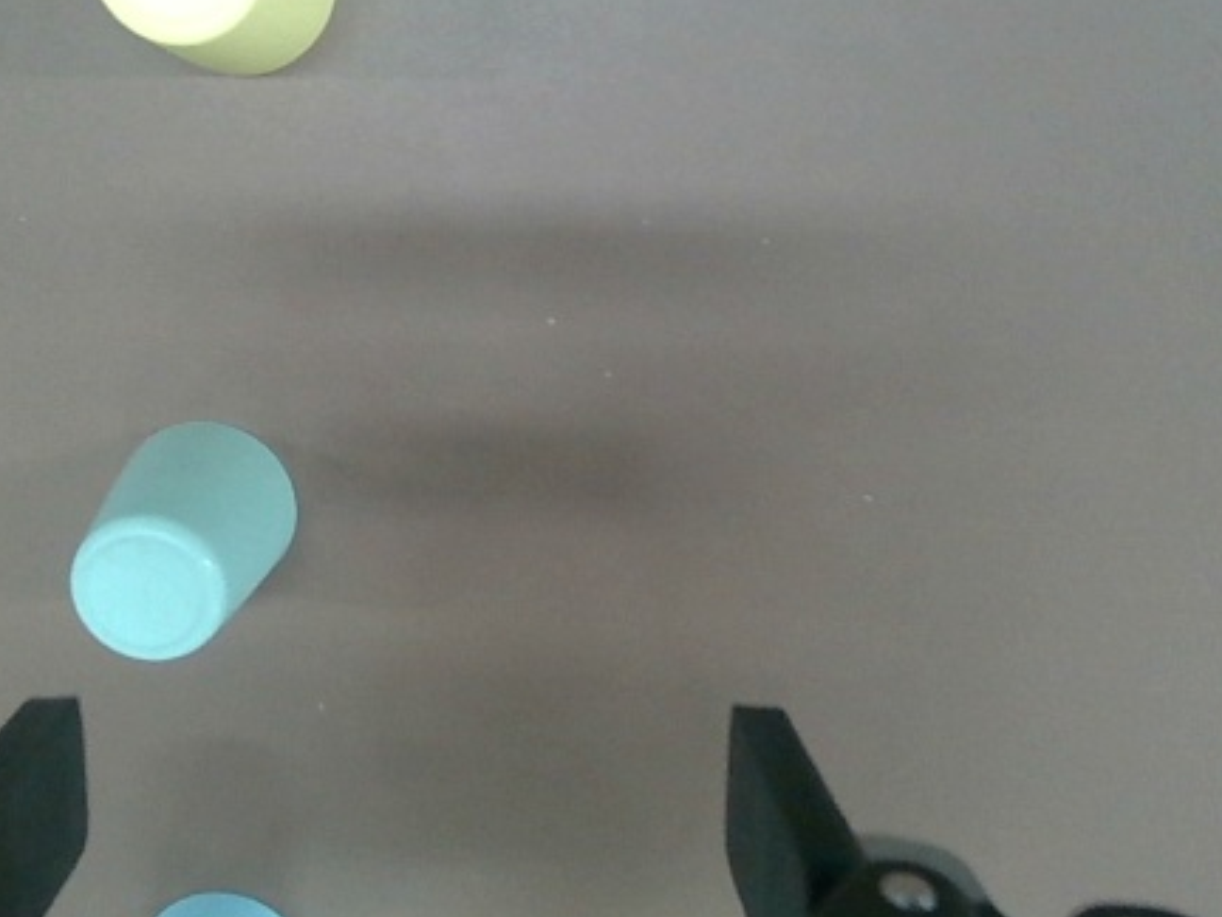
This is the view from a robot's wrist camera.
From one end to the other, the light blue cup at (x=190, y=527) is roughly 0.10 m.
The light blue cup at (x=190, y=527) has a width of 0.07 m.
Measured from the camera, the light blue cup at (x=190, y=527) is 0.39 m away.
